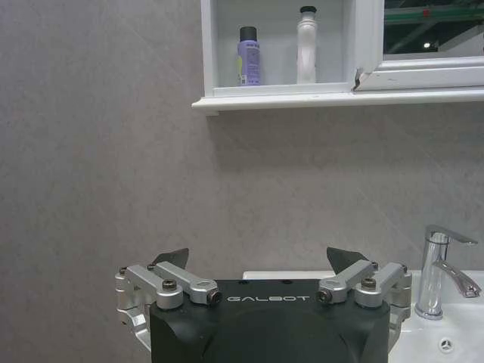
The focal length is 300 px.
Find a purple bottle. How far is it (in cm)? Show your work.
Location: (249, 57)
Opposite edges: (247, 26), (251, 85)
Apparent size = √((251 - 247)² + (85 - 26)²) = 59 px
Real size ≈ 11.2 cm
Depth = focal length · real size / apparent size = 300 · 11.2 / 59 = 56.9 cm
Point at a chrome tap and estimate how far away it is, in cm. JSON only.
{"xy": [439, 268], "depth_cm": 55.9}
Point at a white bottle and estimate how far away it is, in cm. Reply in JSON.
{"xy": [306, 46], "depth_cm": 54.6}
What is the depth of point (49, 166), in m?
0.691
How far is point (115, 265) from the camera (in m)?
0.710
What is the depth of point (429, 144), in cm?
62.3
